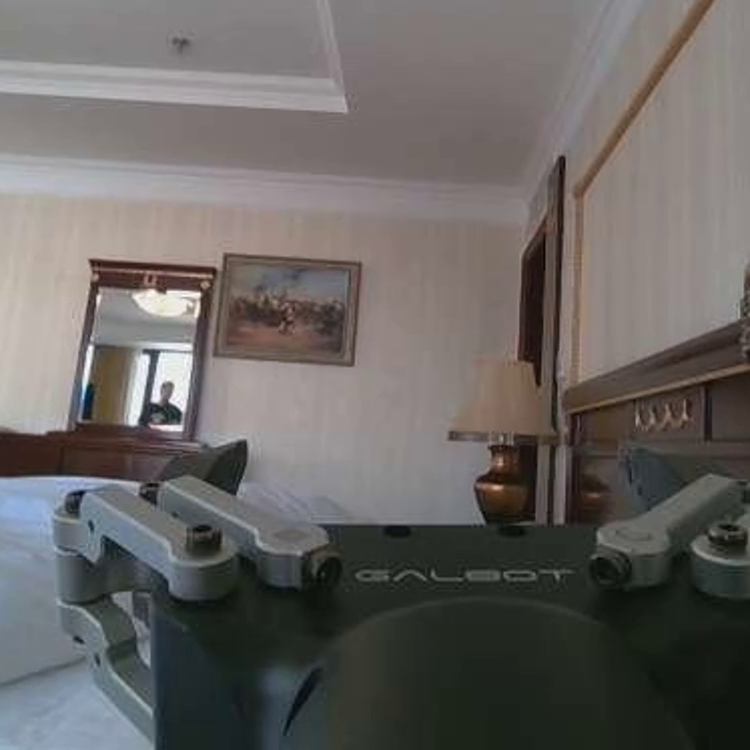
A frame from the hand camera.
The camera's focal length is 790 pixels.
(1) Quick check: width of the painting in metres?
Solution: 0.78
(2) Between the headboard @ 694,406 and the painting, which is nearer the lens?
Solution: headboard
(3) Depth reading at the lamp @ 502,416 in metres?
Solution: 2.95
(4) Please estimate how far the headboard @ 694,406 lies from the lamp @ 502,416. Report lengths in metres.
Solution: 1.50
